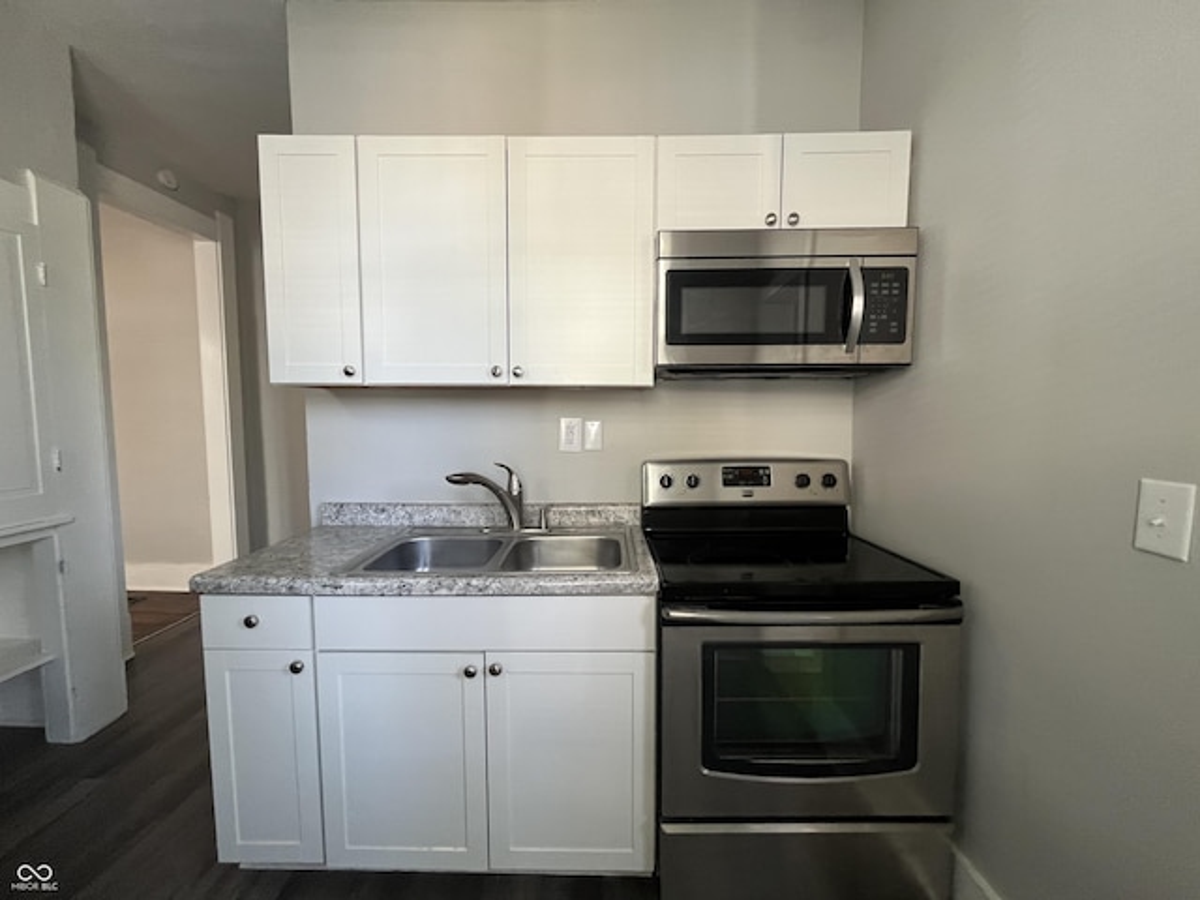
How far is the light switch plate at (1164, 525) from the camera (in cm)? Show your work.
Endpoints: (1169, 481), (1161, 557)
Actual size ≈ 12.7 cm
Apparent size = √((1169 - 1161)² + (557 - 481)²) = 76 px
Focal length ≈ 500 px
Distance from the camera = focal length × actual size / apparent size = 500 × 12.7 / 76 = 83.6 cm
